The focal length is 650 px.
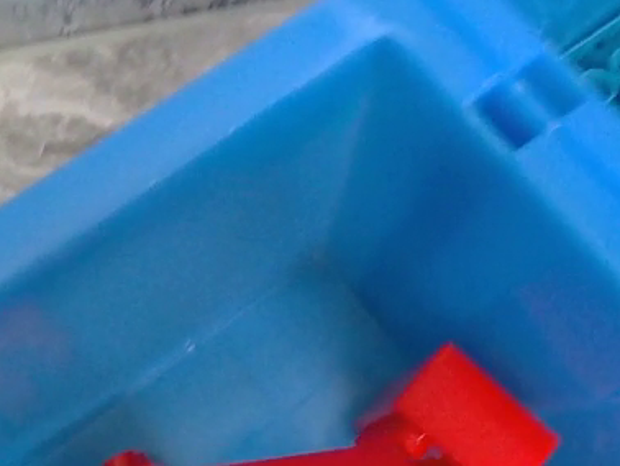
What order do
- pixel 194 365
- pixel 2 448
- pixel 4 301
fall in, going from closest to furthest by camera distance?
pixel 4 301
pixel 2 448
pixel 194 365

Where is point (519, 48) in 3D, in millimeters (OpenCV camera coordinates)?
(36, -32, 114)

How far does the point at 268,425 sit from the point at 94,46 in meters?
0.15

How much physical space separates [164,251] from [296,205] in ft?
0.13

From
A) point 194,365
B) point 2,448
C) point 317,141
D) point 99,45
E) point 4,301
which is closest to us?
point 4,301

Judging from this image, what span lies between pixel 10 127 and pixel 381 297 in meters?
0.14

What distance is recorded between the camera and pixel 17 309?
100mm

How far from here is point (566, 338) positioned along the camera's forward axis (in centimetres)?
12.3

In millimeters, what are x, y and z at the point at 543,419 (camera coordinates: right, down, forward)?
(55, 44, 151)

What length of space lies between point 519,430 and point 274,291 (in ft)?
0.30

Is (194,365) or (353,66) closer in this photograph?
(353,66)

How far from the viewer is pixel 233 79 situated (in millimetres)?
107

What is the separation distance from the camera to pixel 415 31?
0.11 m

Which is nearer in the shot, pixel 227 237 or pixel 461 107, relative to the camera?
pixel 461 107

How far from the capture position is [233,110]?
0.10m

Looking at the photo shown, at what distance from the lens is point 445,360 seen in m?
0.14

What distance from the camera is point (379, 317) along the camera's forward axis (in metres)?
0.20

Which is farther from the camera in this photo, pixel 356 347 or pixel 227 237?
pixel 356 347

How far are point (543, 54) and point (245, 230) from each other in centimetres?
6.8

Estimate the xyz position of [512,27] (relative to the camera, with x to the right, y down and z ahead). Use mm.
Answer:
(35, -36, 115)

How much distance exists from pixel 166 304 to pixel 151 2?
0.15 m

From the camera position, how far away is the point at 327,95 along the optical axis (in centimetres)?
11.6

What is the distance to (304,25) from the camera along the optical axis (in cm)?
11.2
